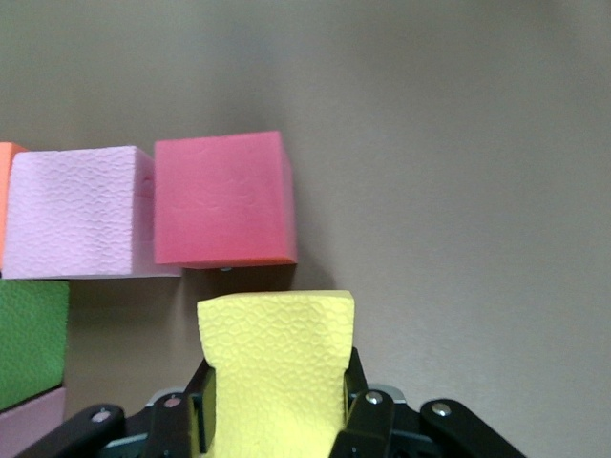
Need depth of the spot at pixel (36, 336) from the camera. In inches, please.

The spot at pixel (36, 336) has a depth from the camera of 7.5 in.

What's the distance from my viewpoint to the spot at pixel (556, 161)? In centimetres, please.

From the viewpoint of this photo, the spot at pixel (556, 161) is 22.2 cm away.

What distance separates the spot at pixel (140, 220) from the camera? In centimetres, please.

Along the camera's viewing axis, the spot at pixel (140, 220) is 16.7 cm out.

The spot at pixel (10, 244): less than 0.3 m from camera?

yes

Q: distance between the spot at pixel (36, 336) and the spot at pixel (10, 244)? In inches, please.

The spot at pixel (36, 336) and the spot at pixel (10, 244) are 2.3 in apart.

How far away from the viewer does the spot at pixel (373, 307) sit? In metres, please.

The z-distance from the camera to the spot at pixel (373, 307) is 0.215 m.

